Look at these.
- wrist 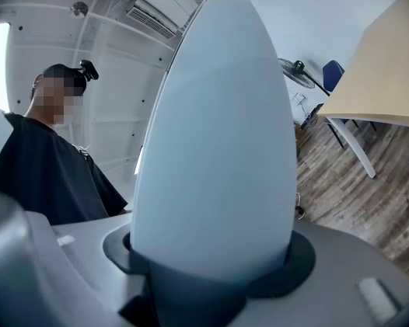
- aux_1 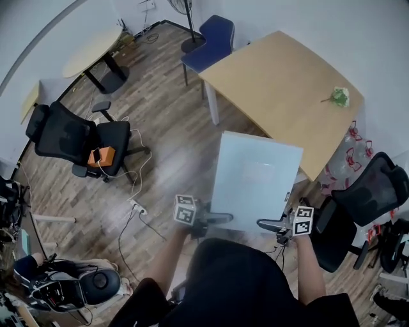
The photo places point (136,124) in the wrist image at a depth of 323 cm.
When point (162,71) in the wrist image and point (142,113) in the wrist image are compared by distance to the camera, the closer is point (162,71) in the wrist image.
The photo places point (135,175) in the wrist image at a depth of 441 cm.
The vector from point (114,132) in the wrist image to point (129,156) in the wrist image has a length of 131 cm.
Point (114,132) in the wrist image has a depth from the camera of 280 cm.
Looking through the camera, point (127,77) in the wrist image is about 200 cm away.
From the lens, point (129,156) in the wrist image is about 393 cm away.
